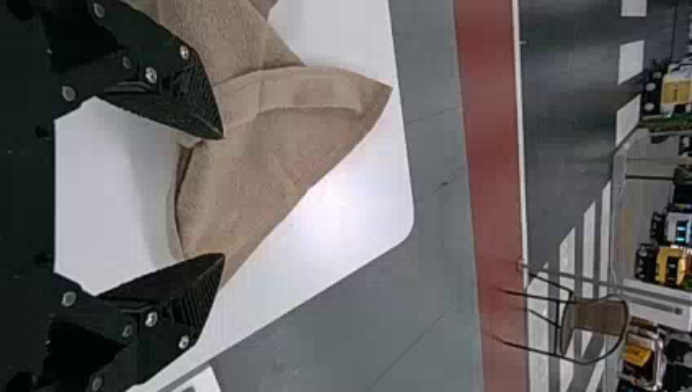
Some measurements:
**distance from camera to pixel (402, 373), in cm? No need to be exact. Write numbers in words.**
one hundred ninety-eight centimetres

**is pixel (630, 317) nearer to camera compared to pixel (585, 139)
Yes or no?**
no

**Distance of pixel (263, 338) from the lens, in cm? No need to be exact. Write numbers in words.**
one hundred thirty-three centimetres

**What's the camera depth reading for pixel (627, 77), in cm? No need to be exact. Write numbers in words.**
five hundred sixty-eight centimetres

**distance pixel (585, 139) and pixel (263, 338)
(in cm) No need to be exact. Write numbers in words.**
four hundred forty-seven centimetres

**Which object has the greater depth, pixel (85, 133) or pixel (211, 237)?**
pixel (211, 237)

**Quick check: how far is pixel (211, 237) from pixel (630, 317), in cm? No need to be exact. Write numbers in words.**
seven hundred ninety-one centimetres

